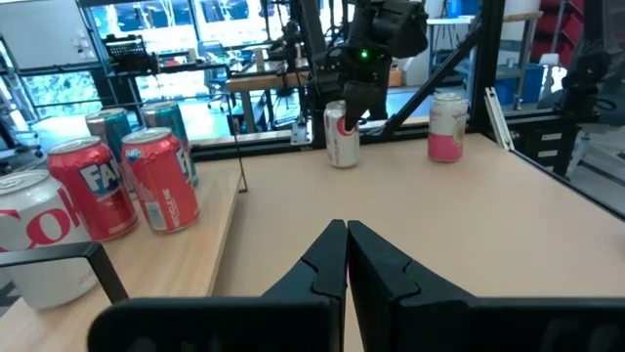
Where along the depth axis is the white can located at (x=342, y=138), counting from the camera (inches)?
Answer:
23.8
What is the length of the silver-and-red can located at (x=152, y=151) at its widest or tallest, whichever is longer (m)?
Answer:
0.124
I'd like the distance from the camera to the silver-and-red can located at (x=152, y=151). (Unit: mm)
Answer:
346
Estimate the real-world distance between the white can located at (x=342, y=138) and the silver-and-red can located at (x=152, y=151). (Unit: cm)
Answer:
34.9
